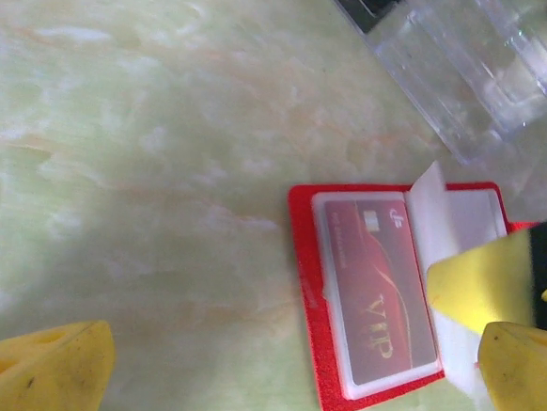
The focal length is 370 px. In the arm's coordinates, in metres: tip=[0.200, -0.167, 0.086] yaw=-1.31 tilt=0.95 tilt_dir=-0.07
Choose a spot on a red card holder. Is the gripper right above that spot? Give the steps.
Red card holder: pixel (307, 288)
Going straight down, the gripper lands at: (223, 326)
Offset right in the picture ≈ 0.037 m
Offset up in the picture ≈ 0.018 m
Picture right, in the arm's axes = (cos(yaw), sin(yaw)) = (cos(-1.31), sin(-1.31)) = (0.258, -0.966)
Picture up, in the arm's axes = (-sin(yaw), cos(yaw)) = (0.966, 0.258)
Move = offset right × picture right + offset up × picture up = 0.037 × (0.258, -0.966) + 0.018 × (0.966, 0.258) = (0.027, -0.031) m
Goal = tip + move = (0.200, -0.167) + (0.027, -0.031) = (0.227, -0.198) m
Length of the move = √(0.027² + (-0.031)²) = 0.041 m
Lined up (within 0.02 m)? 0.041 ≥ 0.02, so no
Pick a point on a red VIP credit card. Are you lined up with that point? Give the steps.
Red VIP credit card: pixel (381, 298)
Going straight down, the gripper lands at: (223, 326)
Offset right in the picture ≈ 0.075 m
Offset up in the picture ≈ 0.015 m
Picture right, in the arm's axes = (cos(yaw), sin(yaw)) = (cos(-1.31), sin(-1.31)) = (0.258, -0.966)
Picture up, in the arm's axes = (-sin(yaw), cos(yaw)) = (0.966, 0.258)
Move = offset right × picture right + offset up × picture up = 0.075 × (0.258, -0.966) + 0.015 × (0.966, 0.258) = (0.034, -0.069) m
Goal = tip + move = (0.200, -0.167) + (0.034, -0.069) = (0.234, -0.236) m
Length of the move = √(0.034² + (-0.069)²) = 0.077 m
Lined up (within 0.02 m)? 0.077 ≥ 0.02, so no
